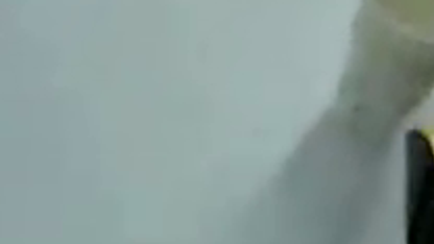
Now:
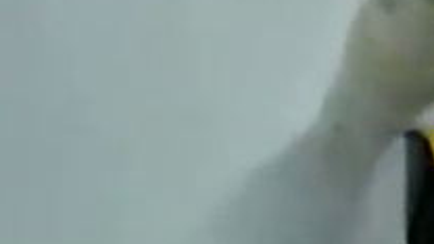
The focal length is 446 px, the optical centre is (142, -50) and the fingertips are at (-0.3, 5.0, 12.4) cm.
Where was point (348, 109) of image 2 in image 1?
[366, 89]
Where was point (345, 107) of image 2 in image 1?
[362, 87]
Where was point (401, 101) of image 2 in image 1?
[417, 75]
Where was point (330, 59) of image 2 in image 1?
[338, 44]
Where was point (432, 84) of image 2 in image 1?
out of view
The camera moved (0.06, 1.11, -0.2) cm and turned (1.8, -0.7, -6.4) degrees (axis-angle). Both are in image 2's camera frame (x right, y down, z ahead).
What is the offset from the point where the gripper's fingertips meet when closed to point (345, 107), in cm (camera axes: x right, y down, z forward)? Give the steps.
In image 1: (362, 87)
Lens distortion: large, but it mostly cancels out here
Without the rotation = (362, 87) rotated by (-1.8, 0.7, 6.4) degrees = (354, 128)
Shift in y = 128 - 107 = 21 px
Pixels from centre = 128 - (-50) = 178 px
Depth = (focal length * move down - pixels from centre * move ahead) / shift = (446 * 1.11 - 178 * (-0.2)) / 21 = (495.06 - (-35.6)) / 21 = 530.66 / 21 = 25.3 cm
Right of the camera: about 13.0 cm
Down from the camera: about 10.1 cm
From the fingertips = (right, down, depth) - fingertips = (13.0, 10.1, 25.3) - (-0.3, 5.0, 12.4) = (13.3, 5.1, 12.9) cm
Is that point where the fingertips would close? no
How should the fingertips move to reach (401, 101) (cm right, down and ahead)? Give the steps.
In image 1: (417, 75)
Lens distortion: too large to triangulate
Depth by eye: about 20.3 cm
Right of the camera: about 14.1 cm
Down from the camera: about 8.2 cm
From the fingertips = (right, down, depth) - fingertips = (14.1, 8.2, 20.3) - (-0.3, 5.0, 12.4) = (14.4, 3.2, 7.9) cm
Is that point where the fingertips would close? no
